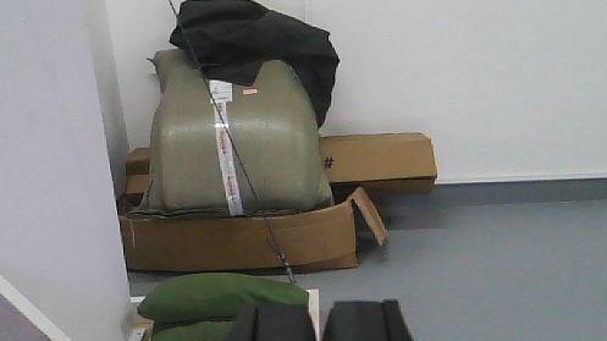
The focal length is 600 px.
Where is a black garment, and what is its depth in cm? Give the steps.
Pixel: (232, 33)
Opposite edges: (178, 17), (334, 83)
Size in the image = √((334 − 178)² + (83 − 17)²) = 169 px
Real size ≈ 59.8 cm
Depth = focal length × real size / size in the image = 600 × 59.8 / 169 = 212.3 cm
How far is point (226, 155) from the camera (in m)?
1.974
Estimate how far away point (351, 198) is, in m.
2.115
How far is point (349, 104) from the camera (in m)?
2.498
